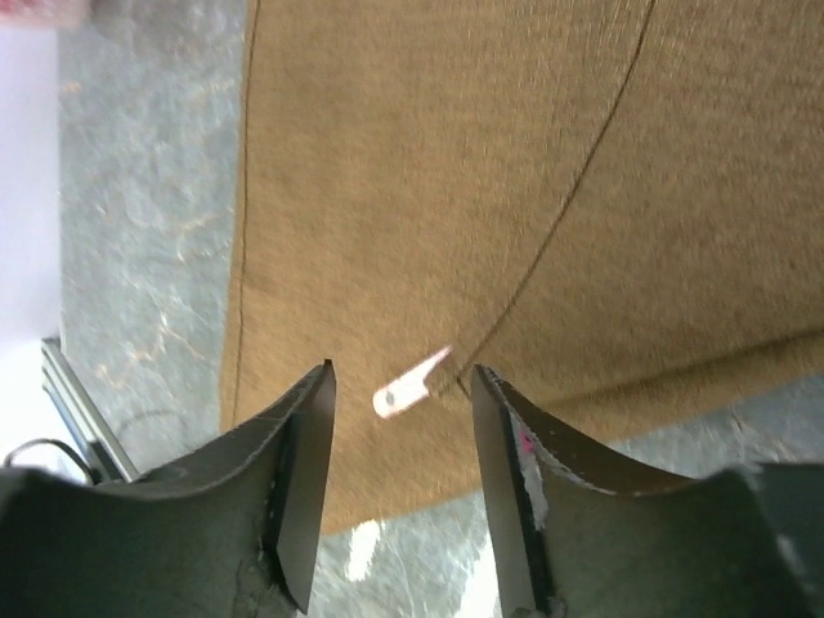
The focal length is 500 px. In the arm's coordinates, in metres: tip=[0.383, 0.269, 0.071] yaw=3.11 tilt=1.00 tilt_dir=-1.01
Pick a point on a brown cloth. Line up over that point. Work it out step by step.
Brown cloth: pixel (564, 189)
Going straight down, the gripper lands at: (472, 361)
Offset right in the picture ≈ 0.029 m
Offset up in the picture ≈ 0.058 m
Picture right, in the arm's axes = (cos(yaw), sin(yaw)) = (cos(3.11), sin(3.11)) = (-1.000, 0.032)
Picture up, in the arm's axes = (-sin(yaw), cos(yaw)) = (-0.032, -1.000)
Move = offset right · picture right + offset up · picture up = 0.029 · (-1.000, 0.032) + 0.058 · (-0.032, -1.000) = (-0.031, -0.057) m
Goal = tip + move = (0.383, 0.269) + (-0.031, -0.057) = (0.352, 0.212) m
Length of the move = √((-0.031)² + (-0.057)²) = 0.065 m
Lined up before the move (within 0.02 m)? 0.065 ≥ 0.02, so no
